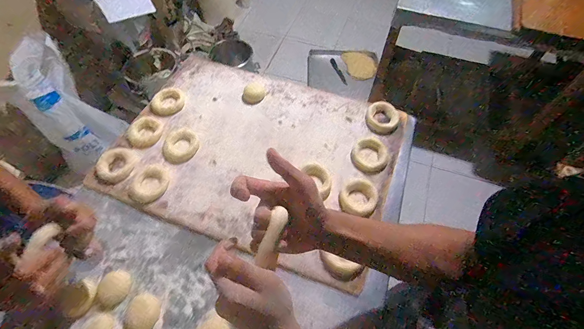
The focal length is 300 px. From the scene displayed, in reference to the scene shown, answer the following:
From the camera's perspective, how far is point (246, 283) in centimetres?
32.2

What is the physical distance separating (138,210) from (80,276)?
144 millimetres

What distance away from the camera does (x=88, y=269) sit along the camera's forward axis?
532 millimetres

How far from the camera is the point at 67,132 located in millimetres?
1477

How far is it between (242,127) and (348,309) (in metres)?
0.44

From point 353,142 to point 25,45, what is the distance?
1542 millimetres

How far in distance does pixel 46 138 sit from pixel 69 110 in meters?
0.17

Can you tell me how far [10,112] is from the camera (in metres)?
1.32

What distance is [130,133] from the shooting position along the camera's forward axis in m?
0.68

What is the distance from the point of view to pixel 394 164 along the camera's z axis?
639 millimetres

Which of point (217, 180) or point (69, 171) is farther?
point (69, 171)

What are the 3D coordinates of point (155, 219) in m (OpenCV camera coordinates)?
(-0.275, 0.110, 0.598)

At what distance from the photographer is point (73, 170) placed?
5.164 ft

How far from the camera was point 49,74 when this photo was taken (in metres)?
1.36

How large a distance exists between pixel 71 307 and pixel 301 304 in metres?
0.39

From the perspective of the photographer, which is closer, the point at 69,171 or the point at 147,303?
the point at 147,303

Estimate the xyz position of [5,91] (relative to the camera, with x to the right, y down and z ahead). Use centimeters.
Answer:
(-122.1, -30.9, 126.6)

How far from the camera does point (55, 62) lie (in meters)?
1.39

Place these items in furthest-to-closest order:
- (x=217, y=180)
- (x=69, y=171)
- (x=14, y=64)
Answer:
(x=69, y=171) > (x=14, y=64) > (x=217, y=180)

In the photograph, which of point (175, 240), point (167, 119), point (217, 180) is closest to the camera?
point (175, 240)

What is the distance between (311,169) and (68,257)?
44.1 centimetres

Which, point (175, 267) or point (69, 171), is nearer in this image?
point (175, 267)

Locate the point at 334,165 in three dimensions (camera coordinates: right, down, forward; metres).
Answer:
(0.090, 0.003, 0.630)
